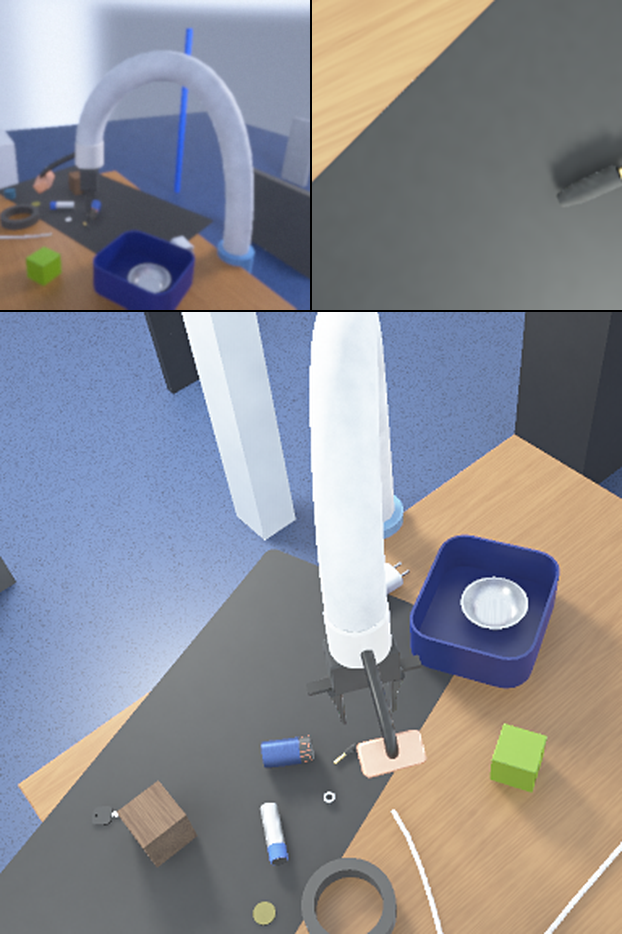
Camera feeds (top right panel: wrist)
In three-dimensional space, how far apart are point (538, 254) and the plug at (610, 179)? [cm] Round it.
4 centimeters
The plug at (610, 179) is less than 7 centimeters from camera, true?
No
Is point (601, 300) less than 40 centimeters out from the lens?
Yes
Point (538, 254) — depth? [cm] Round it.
19 centimeters
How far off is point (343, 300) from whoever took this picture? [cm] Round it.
20 centimeters
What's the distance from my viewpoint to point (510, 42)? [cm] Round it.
15 centimeters
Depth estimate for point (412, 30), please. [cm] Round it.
15 centimeters
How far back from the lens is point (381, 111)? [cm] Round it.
16 centimeters
